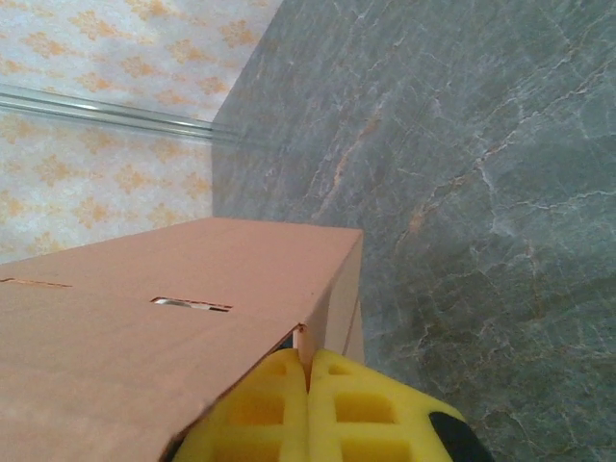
In this picture, how far from the camera is the spot at pixel [307, 350]? Reply in plain English.
The depth is 3.4 inches.
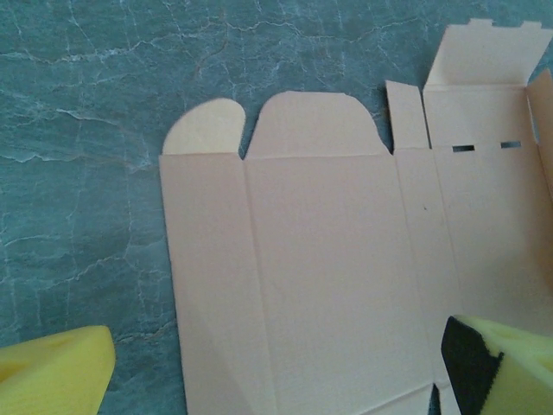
In this picture, how far from the camera is the spot at pixel [194, 363]? Reply in plain English.
The depth is 6.0 inches.
